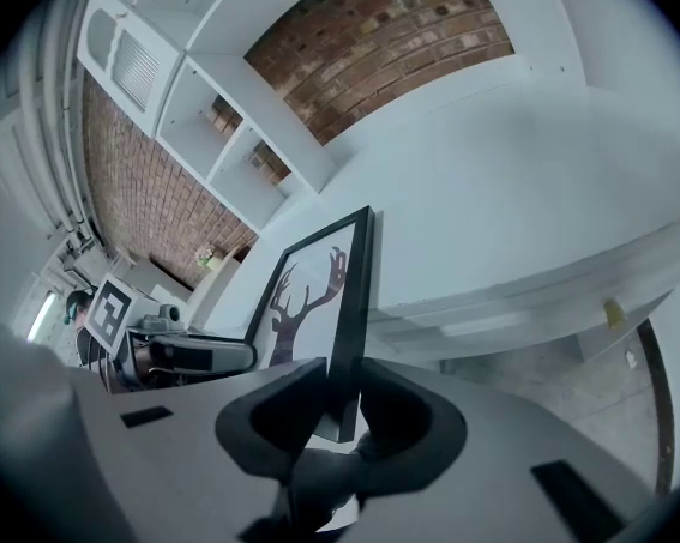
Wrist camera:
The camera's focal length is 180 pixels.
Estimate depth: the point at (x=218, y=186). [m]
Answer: about 0.493 m
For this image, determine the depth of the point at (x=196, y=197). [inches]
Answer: about 34.9 in
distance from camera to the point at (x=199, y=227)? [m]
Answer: about 1.087 m
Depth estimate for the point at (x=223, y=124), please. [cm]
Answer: about 56.3 cm
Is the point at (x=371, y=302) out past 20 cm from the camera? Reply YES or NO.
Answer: NO
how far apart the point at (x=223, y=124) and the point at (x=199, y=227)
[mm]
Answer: about 786 mm
